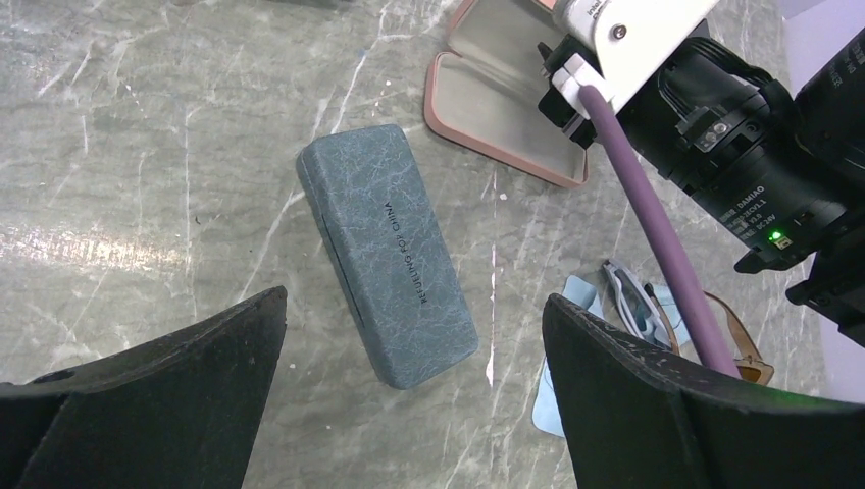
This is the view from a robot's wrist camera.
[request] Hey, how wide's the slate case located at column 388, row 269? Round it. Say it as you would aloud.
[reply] Seven centimetres.
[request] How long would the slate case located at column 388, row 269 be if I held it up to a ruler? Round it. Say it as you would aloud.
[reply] Sixteen centimetres.
